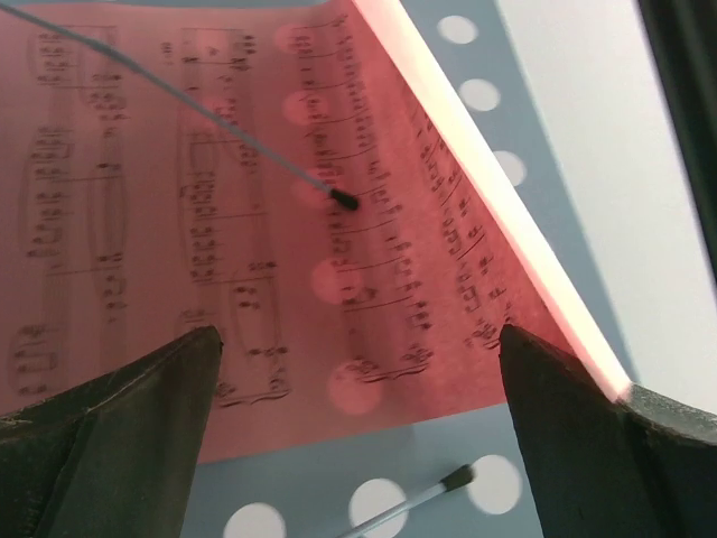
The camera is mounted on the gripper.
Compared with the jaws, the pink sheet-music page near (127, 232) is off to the left.
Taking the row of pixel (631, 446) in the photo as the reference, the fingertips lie above it.
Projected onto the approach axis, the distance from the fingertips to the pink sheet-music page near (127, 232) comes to 66 millimeters.
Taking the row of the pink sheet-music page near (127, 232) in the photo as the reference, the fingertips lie below it.
